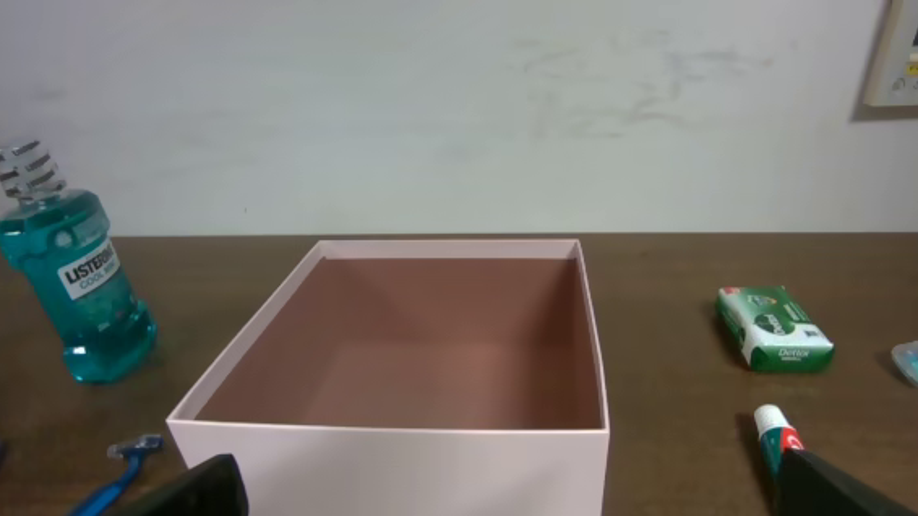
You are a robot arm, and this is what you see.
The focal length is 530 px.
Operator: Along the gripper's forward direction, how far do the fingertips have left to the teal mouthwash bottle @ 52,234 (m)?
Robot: Approximately 0.265 meters.
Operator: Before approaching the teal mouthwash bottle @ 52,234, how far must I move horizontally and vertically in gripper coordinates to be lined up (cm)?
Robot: Left: 30.4 centimeters / down: 4.2 centimeters.
